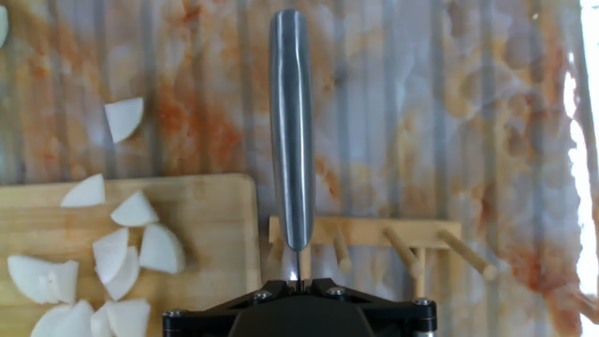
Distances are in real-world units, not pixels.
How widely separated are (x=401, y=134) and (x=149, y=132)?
0.213 metres

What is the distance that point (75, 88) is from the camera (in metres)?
0.357

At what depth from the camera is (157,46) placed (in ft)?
1.159

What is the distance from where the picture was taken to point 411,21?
34.7 cm

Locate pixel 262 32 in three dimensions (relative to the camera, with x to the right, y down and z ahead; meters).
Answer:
(-0.034, -0.118, 0.350)

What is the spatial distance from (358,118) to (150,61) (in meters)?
0.181

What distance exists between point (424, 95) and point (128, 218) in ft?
0.853

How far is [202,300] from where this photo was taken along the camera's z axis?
0.348 meters

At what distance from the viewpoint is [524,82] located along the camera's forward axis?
34.8cm

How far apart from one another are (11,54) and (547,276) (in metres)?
0.490

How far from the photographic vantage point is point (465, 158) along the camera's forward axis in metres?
0.353

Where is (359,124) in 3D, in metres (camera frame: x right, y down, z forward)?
(0.047, -0.042, 0.353)

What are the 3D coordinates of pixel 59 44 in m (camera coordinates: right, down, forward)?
(-0.204, -0.109, 0.355)

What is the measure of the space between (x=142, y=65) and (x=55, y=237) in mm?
158

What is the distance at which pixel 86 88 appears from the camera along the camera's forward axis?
1.172 feet

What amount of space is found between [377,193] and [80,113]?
0.259 m

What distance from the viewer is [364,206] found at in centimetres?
35.8

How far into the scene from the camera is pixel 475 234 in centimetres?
35.7
